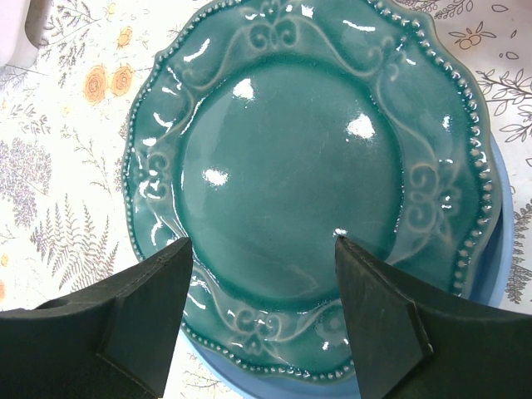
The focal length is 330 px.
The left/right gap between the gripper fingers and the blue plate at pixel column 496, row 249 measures 8.9 centimetres to the right.
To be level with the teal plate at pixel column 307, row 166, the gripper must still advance 4.3 centimetres.
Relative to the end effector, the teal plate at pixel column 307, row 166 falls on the right.
